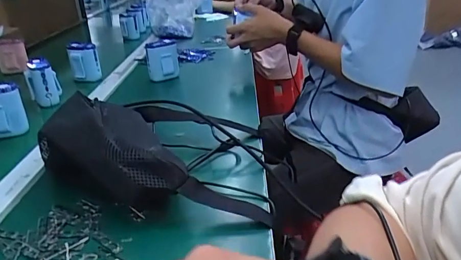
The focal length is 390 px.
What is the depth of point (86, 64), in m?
0.87
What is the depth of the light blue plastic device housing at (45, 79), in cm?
77.1
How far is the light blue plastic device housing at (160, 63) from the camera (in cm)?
85.5
